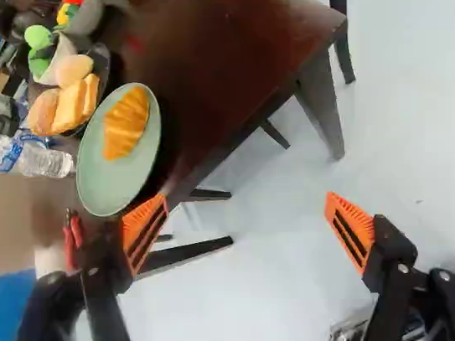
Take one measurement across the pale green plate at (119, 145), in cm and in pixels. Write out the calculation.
Physical span ~ 23.8 cm
Opposite edges: (98, 216), (139, 83)
Apparent span = sqrt((139 - 98)**2 + (216 - 83)**2) = 139 px
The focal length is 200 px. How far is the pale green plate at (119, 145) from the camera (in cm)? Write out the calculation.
Distance = focal length * physical span / apparent span = 200 * 23.8 / 139 = 34.2 cm
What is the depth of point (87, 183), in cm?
38.5
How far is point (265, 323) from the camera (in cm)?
79.5
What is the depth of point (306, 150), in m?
0.891
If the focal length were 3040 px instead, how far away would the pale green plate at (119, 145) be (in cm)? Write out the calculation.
Distance = focal length * physical span / apparent span = 3040 * 23.8 / 139 = 520.5 cm
